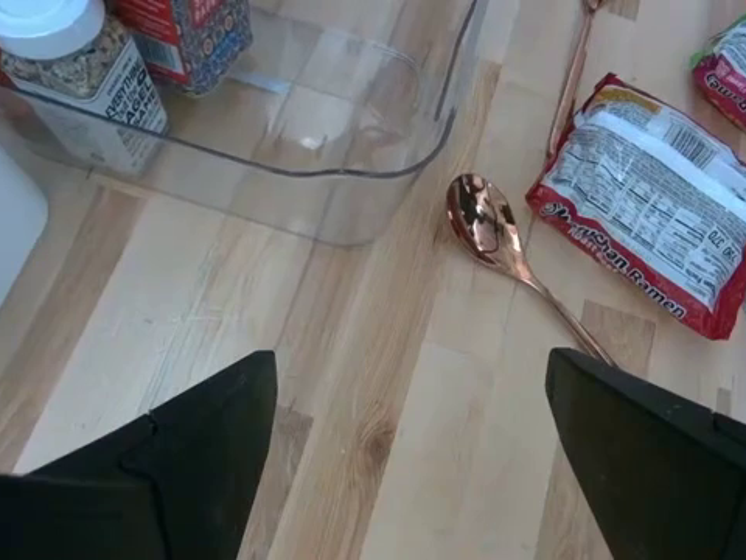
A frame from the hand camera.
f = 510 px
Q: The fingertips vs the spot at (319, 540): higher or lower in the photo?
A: In the photo, the fingertips appear higher than the spot at (319, 540).
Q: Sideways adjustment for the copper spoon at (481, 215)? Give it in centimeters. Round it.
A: Something like 5 centimeters right.
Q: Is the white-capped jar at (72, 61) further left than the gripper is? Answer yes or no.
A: yes
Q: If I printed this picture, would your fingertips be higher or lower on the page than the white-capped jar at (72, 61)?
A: In the picture, the fingertips appear lower than the white-capped jar at (72, 61).
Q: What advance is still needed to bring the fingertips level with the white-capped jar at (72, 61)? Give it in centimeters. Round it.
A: Estimated 13 centimeters.
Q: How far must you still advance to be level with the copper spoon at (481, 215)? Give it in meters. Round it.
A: 0.19 meters along the approach axis.
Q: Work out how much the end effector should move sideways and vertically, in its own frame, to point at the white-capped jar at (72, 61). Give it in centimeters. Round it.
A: The gripper should go 14 centimeters left and 7 centimeters up.
